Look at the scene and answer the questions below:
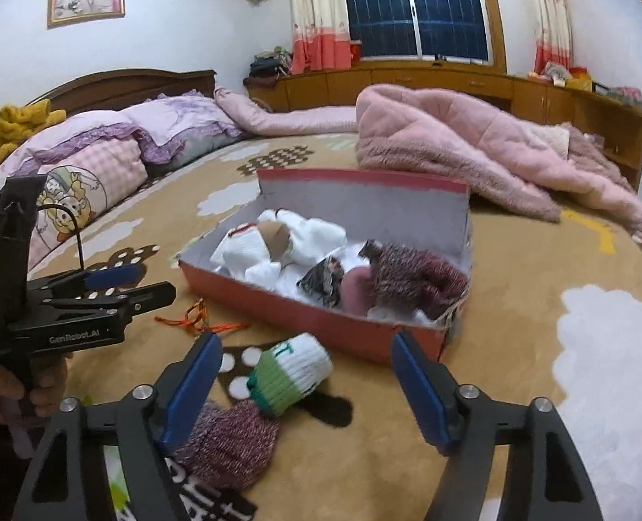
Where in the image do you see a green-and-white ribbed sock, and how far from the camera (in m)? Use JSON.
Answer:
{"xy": [292, 375], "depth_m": 0.158}

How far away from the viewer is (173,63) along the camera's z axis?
1436 millimetres

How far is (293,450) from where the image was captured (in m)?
0.153

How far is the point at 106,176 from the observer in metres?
0.656

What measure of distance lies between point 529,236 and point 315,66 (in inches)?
95.16

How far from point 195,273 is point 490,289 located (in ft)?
0.971

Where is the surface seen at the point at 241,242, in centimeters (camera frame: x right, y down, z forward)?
(-7.6, -1.7, 26.4)

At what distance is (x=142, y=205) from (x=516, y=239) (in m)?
0.856

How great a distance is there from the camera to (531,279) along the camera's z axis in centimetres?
24.1

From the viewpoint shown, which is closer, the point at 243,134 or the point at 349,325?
the point at 349,325

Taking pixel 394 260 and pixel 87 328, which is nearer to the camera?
pixel 87 328

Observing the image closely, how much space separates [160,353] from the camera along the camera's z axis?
23.1 cm

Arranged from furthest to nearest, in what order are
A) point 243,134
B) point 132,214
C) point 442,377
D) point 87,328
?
point 243,134, point 132,214, point 87,328, point 442,377

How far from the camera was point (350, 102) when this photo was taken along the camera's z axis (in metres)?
2.032

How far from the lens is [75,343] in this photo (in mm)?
113

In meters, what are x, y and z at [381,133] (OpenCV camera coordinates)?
(0.104, -0.211, 0.432)

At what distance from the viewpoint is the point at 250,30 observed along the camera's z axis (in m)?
2.033

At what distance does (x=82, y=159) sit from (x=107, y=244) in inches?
14.44
